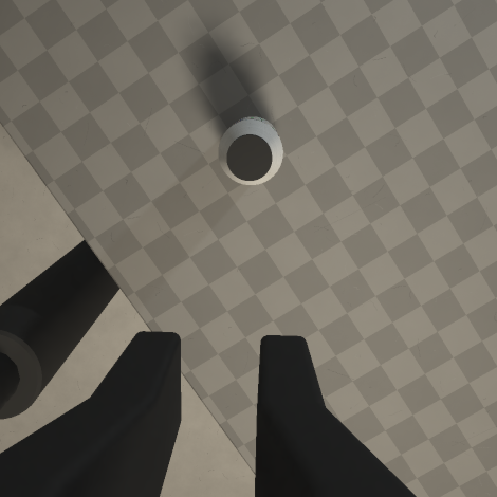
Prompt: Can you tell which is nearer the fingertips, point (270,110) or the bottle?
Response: bottle

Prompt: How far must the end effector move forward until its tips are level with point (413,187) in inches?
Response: 15.1

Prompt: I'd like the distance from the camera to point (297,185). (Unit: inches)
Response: 19.7

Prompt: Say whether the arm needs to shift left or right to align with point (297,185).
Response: right

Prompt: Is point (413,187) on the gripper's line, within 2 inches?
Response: nope

